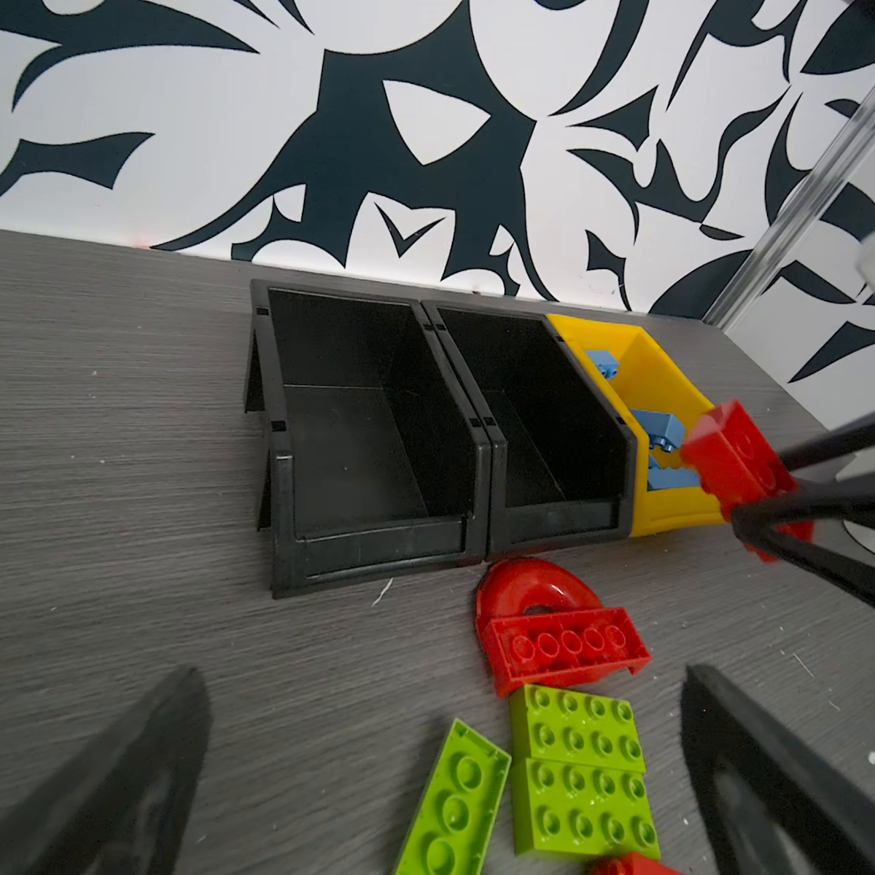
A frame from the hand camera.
How much left-right adjustment before the fingers are lined up with the yellow bin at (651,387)?
Answer:
Right 20 cm.
Q: lateral offset of the blue lego at (666,432) from the end effector's fingertips.
Answer:
Right 19 cm.
Looking at this photo, what's the depth of the yellow bin?
Answer:
45 cm.
What is the distance between the camera and the blue lego at (666,432)?
Answer:
40 cm.
